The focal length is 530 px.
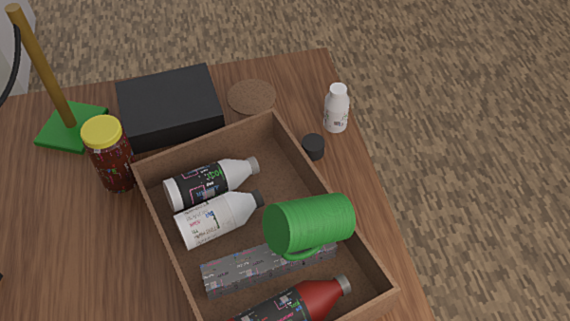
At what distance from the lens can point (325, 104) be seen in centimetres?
94.9

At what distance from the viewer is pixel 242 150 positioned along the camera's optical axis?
0.96m

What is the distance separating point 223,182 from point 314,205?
0.20 meters

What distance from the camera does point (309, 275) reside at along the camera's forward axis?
819mm

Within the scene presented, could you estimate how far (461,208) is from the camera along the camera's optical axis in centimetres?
161.2

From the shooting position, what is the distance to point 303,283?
2.478ft

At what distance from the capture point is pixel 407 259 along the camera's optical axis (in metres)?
0.84

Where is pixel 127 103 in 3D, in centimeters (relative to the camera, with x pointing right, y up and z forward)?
(-28.7, 10.3, 97.0)

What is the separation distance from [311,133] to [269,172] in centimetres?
10.3

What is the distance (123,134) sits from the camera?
0.84 metres

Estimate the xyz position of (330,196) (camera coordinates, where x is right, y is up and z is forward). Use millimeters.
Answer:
(65, -51, 758)

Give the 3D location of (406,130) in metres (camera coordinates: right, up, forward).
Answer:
(0.414, 0.102, 1.797)

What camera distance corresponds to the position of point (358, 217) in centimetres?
88.1

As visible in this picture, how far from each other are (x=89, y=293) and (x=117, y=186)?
0.18 m

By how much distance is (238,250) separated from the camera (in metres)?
0.85
